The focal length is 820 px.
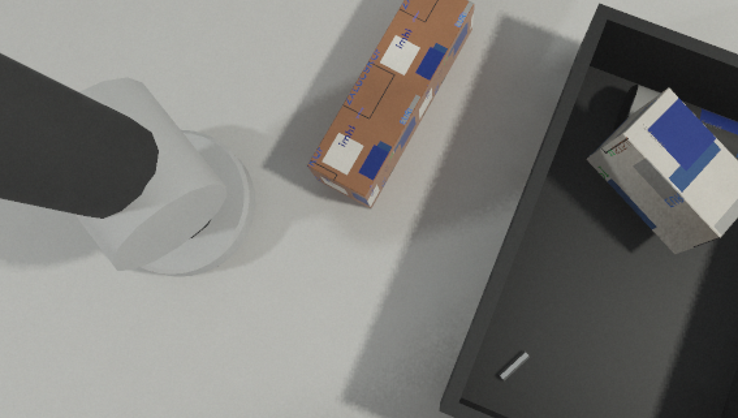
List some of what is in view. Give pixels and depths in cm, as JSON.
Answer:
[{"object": "box", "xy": [674, 173], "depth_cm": 67.5}]

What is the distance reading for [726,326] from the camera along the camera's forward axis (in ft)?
2.527

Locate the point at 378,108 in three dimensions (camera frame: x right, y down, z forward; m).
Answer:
(0.009, -0.094, 0.771)

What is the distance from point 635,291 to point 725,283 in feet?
0.287

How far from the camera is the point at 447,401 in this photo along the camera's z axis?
0.669 m

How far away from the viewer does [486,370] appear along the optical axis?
78.4 centimetres

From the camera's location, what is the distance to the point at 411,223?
81.8 cm

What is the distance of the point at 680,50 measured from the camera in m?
0.709

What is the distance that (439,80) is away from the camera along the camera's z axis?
81.3cm

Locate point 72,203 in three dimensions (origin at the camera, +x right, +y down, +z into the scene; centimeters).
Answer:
(-20.0, -0.4, 57.5)

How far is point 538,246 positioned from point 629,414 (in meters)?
0.178

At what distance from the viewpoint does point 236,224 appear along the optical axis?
0.797 m

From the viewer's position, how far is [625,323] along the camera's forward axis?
2.557ft
